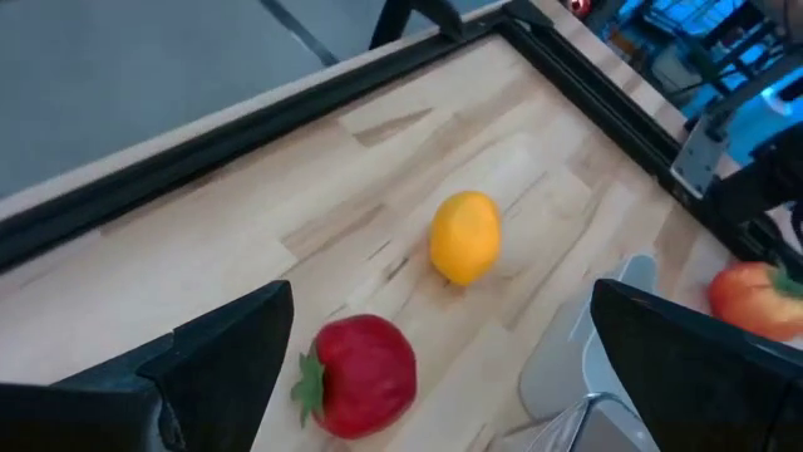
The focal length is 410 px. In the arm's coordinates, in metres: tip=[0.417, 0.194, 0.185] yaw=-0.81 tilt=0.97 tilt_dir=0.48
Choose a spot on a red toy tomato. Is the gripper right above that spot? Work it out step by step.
Red toy tomato: pixel (355, 388)
Spot straight below the gripper: (333, 390)
Offset right in the image: about 0.011 m
Offset up in the image: about 0.001 m
Image right, in the arm's axes = (cos(yaw), sin(yaw)) = (cos(-0.81), sin(-0.81)) = (0.689, -0.724)
Image up, in the arm's axes = (-sin(yaw), cos(yaw)) = (0.724, 0.689)
Move = offset right * image right + offset up * image up = 0.011 * (0.689, -0.724) + 0.001 * (0.724, 0.689) = (0.008, -0.007) m
Target = tip + move = (0.417, 0.194) + (0.008, -0.007) = (0.425, 0.187) m
Length of the move = sqrt(0.008^2 + (-0.007)^2) = 0.011 m
Lined up (within 0.02 m)? 0.011 < 0.02, so yes
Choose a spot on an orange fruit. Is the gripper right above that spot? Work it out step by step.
Orange fruit: pixel (464, 234)
Spot straight below the gripper: (333, 390)
Offset right in the image: about 0.087 m
Offset up in the image: about 0.115 m
Image right, in the arm's axes = (cos(yaw), sin(yaw)) = (cos(-0.81), sin(-0.81)) = (0.689, -0.724)
Image up, in the arm's axes = (-sin(yaw), cos(yaw)) = (0.724, 0.689)
Move = offset right * image right + offset up * image up = 0.087 * (0.689, -0.724) + 0.115 * (0.724, 0.689) = (0.143, 0.016) m
Target = tip + move = (0.417, 0.194) + (0.143, 0.016) = (0.560, 0.210) m
Length of the move = sqrt(0.143^2 + 0.016^2) = 0.144 m
Lined up (within 0.02 m)? 0.144 >= 0.02, so no
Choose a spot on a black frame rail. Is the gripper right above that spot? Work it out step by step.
Black frame rail: pixel (82, 209)
Spot straight below the gripper: (333, 390)
Offset right in the image: about -0.158 m
Offset up in the image: about 0.102 m
Image right, in the arm's axes = (cos(yaw), sin(yaw)) = (cos(-0.81), sin(-0.81)) = (0.689, -0.724)
Image up, in the arm's axes = (-sin(yaw), cos(yaw)) = (0.724, 0.689)
Move = offset right * image right + offset up * image up = -0.158 * (0.689, -0.724) + 0.102 * (0.724, 0.689) = (-0.035, 0.185) m
Target = tip + move = (0.417, 0.194) + (-0.035, 0.185) = (0.382, 0.379) m
Length of the move = sqrt((-0.035)^2 + 0.185^2) = 0.188 m
Lined up (within 0.02 m)? 0.188 >= 0.02, so no
